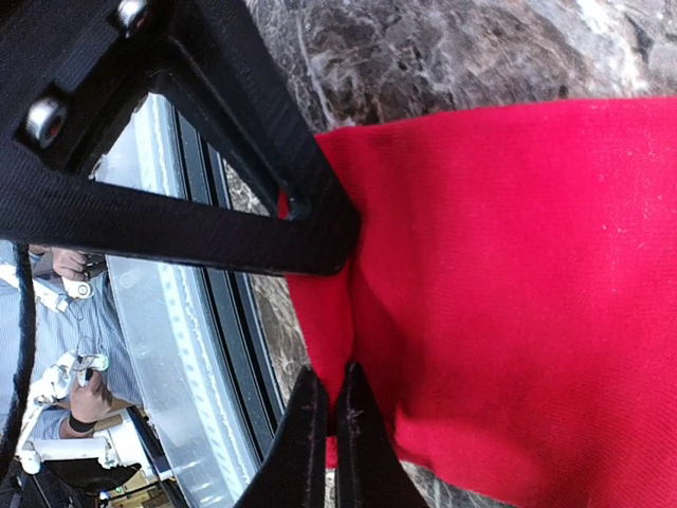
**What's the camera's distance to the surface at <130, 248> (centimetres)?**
5

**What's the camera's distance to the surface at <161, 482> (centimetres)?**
60

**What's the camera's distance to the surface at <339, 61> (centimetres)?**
8

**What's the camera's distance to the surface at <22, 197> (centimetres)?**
4

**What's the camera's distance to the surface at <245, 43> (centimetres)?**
6

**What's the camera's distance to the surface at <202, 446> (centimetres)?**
25

